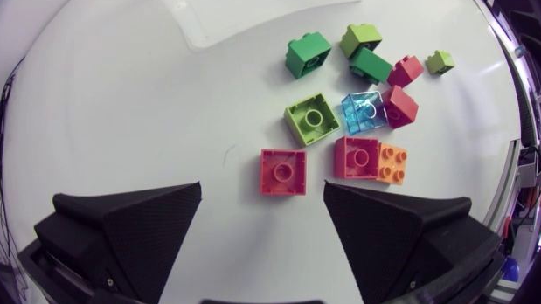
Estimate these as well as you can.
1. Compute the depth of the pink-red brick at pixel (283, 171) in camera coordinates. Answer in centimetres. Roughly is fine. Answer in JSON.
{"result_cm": 14}
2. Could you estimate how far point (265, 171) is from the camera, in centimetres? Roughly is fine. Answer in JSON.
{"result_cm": 14}
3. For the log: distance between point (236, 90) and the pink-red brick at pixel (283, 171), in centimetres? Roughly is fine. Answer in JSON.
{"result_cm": 8}
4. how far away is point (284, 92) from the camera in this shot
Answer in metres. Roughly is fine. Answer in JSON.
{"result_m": 0.16}
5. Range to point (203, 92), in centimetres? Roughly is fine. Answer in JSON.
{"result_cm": 16}
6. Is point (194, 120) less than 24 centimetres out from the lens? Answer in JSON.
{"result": true}
